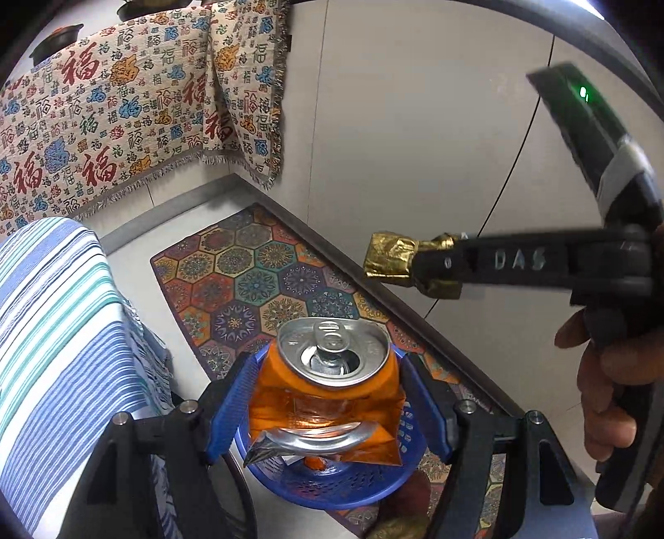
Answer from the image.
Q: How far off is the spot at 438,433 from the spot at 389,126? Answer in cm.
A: about 44.8 cm
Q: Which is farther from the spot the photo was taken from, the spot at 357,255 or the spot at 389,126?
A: the spot at 357,255
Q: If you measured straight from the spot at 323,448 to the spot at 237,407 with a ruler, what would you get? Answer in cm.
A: about 3.9 cm
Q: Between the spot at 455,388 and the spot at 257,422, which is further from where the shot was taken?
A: the spot at 455,388
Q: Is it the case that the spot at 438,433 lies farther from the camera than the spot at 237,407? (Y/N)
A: N
